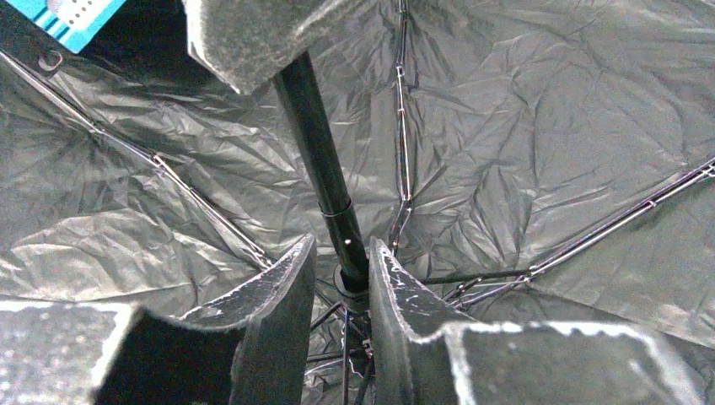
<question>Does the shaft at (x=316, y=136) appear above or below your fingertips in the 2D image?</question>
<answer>above</answer>
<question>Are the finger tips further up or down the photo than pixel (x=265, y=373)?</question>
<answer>up</answer>
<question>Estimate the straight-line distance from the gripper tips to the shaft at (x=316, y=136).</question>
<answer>7.1cm</answer>
